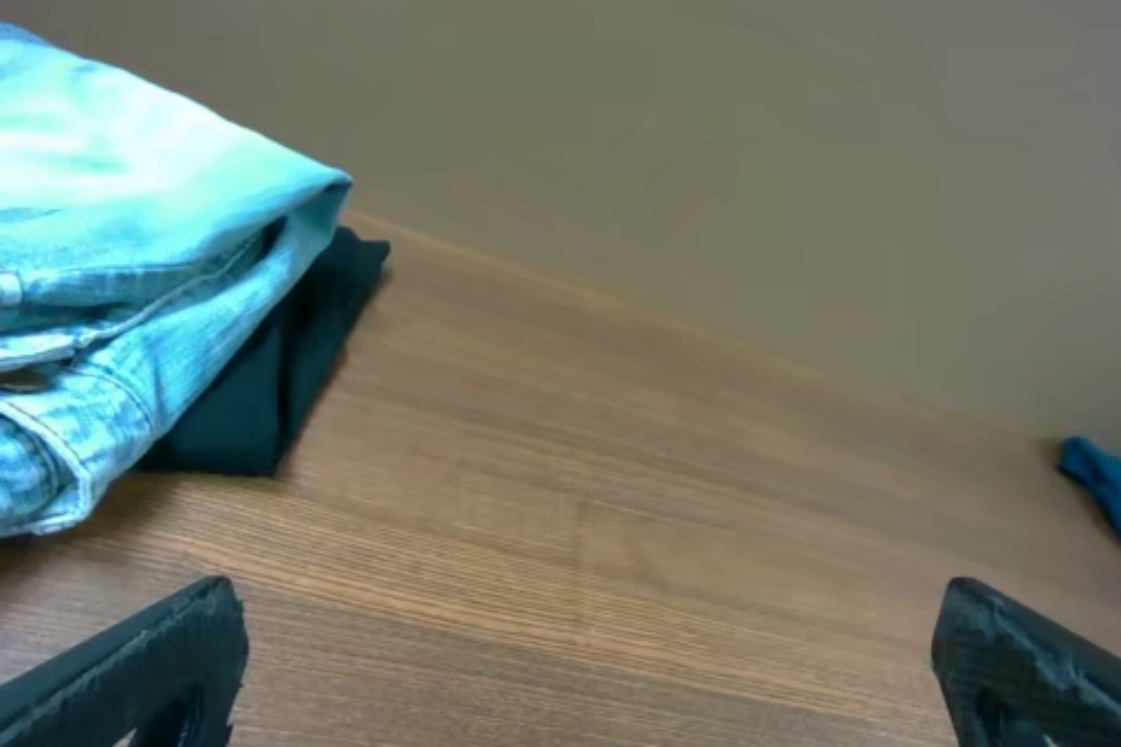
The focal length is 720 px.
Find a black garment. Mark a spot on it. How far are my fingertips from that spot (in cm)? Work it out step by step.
Where the fingertips would meet: at (588, 613), depth ≈ 9.5 cm
Black garment: at (234, 432), depth ≈ 30.3 cm
Ahead = object depth − fingertip depth = 30.3 − 9.5 = 20.8 cm
Right of the fingertips ≈ -15.3 cm
Down from the fingertips ≈ -0.3 cm
Distance = √(ahead² + right² + down²) = √(20.8² + (-15.3)² + (-0.3)²) = 25.8 cm
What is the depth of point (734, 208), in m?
0.601
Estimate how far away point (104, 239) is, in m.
0.303
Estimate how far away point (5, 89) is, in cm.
35.1
